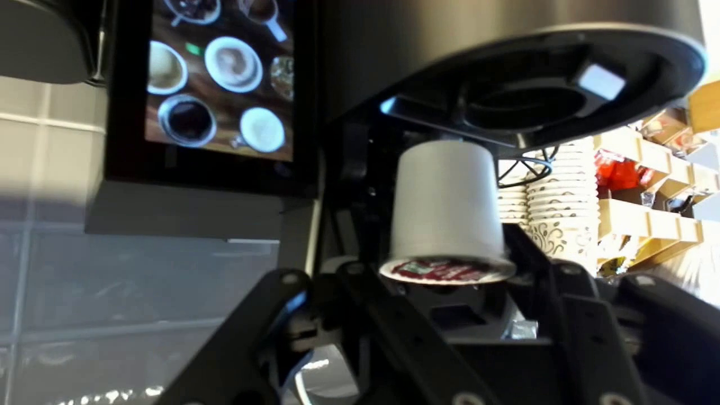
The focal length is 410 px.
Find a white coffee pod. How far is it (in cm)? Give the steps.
Location: (448, 197)
Endpoints: (447, 284), (453, 139)
Span in pixels = √((453 - 447)² + (284 - 139)²) = 145 px
Real span ≈ 5.3 cm
Distance from the camera = focal length × real span / span in pixels = 410 × 5.3 / 145 = 15.0 cm
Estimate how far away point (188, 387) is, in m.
0.080
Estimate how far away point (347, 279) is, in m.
0.119
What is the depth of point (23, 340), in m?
0.387
